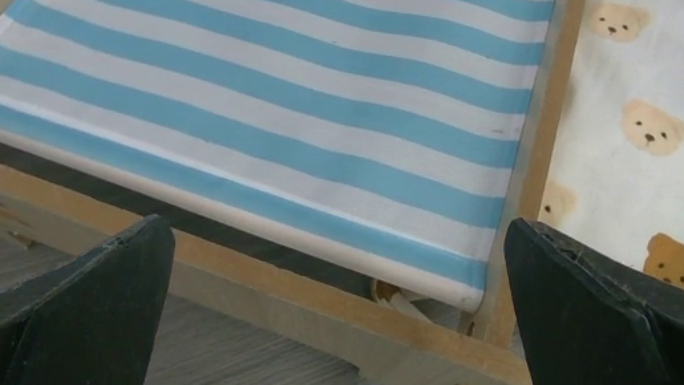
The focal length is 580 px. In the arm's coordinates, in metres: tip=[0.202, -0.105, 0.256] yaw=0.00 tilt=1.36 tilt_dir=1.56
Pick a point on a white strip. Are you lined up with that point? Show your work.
White strip: at (403, 276)
Going straight down, the gripper lands at: (338, 317)
Error right in the picture ≈ 0.034 m
Error up in the picture ≈ 0.031 m
Picture right, in the arm's axes = (cos(yaw), sin(yaw)) = (cos(0.00), sin(0.00)) = (1.000, 0.000)
Picture up, in the arm's axes = (-sin(yaw), cos(yaw)) = (0.000, 1.000)
Move = error right · picture right + error up · picture up = 0.034 · (1.000, 0.000) + 0.031 · (0.000, 1.000) = (0.034, 0.031) m
Goal = tip + move = (0.202, -0.105) + (0.034, 0.031) = (0.236, -0.074) m
Distance to move = √(0.034² + 0.031²) = 0.046 m
Lined up (within 0.02 m)? 0.046 ≥ 0.02, so no
